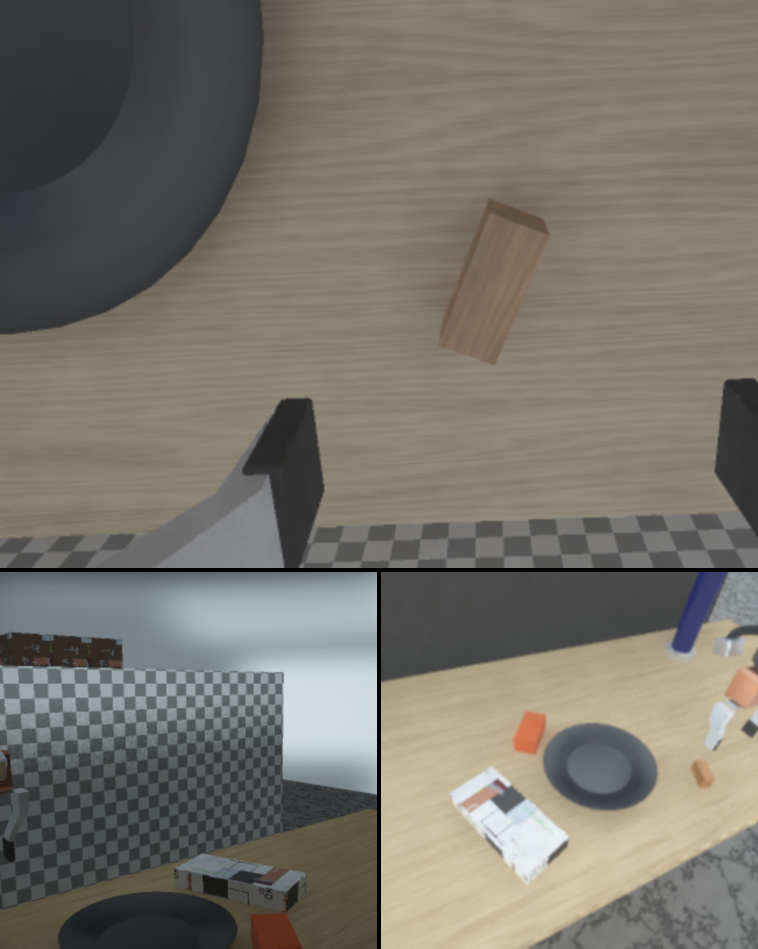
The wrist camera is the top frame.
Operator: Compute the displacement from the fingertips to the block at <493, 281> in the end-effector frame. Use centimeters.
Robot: Left 0.1 centimetres; up 0.9 centimetres; forward 8.1 centimetres
